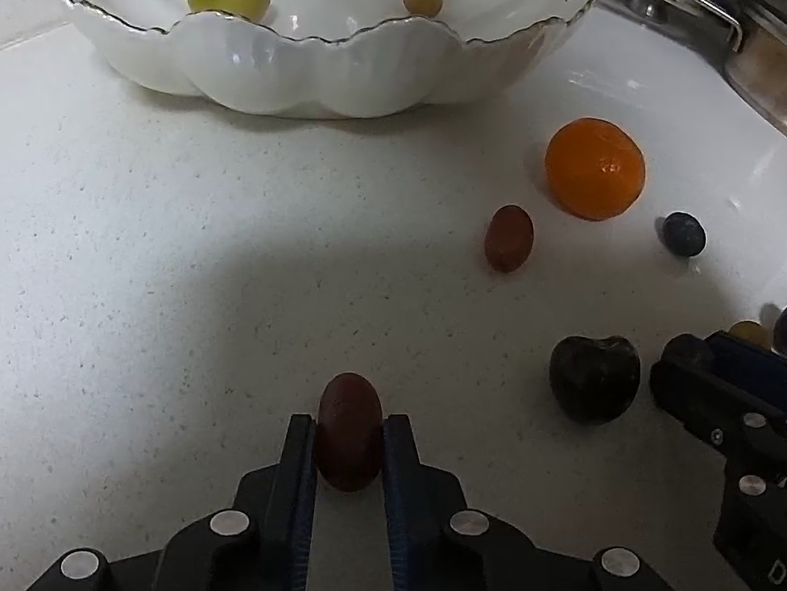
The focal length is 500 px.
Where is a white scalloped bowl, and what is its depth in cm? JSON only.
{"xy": [337, 47], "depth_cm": 14.6}
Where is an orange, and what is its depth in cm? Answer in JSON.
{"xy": [593, 160], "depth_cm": 17.7}
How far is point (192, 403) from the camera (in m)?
0.137
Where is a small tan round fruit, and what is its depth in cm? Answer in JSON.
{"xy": [423, 0], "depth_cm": 27.4}
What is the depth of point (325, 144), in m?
0.209
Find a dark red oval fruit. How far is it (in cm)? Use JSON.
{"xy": [351, 447], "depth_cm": 11.6}
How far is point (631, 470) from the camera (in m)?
0.131
